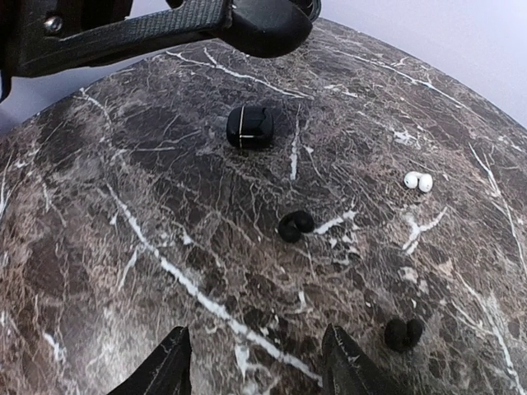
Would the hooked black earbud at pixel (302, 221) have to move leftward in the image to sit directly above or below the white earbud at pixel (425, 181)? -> no
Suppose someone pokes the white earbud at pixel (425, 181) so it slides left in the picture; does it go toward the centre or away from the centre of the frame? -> toward the centre
